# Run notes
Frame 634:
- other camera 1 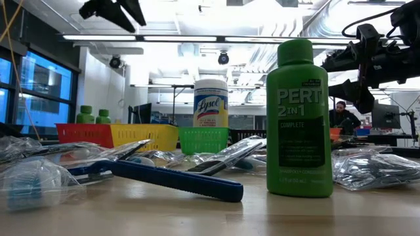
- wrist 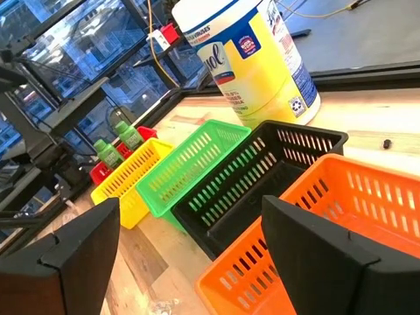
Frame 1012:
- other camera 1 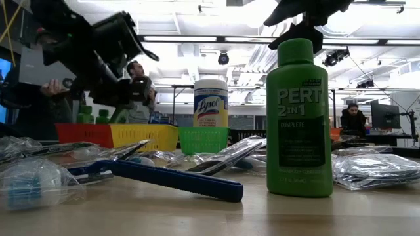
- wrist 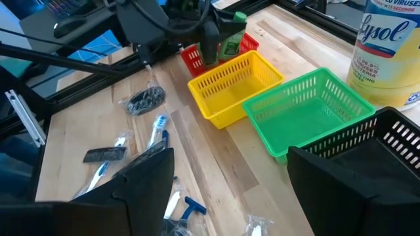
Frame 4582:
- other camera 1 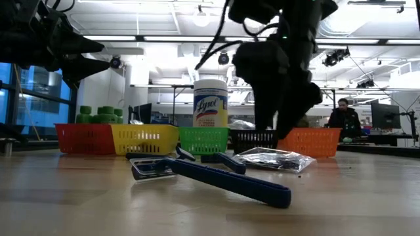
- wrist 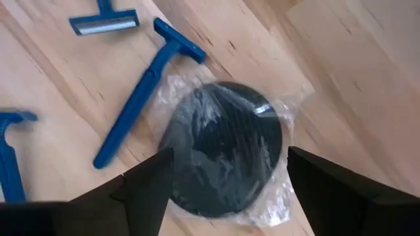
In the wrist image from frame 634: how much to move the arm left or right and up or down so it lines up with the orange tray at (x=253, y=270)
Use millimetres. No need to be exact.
56 right and 105 down
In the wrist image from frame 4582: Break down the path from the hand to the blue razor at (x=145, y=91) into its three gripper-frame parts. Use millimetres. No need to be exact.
58 left, 22 up and 47 forward
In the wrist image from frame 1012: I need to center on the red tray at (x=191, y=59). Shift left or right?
left
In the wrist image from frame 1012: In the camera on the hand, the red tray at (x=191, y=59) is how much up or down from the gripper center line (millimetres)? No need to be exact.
12 up
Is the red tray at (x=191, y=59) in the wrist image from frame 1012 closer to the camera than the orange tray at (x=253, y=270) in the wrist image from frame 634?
no
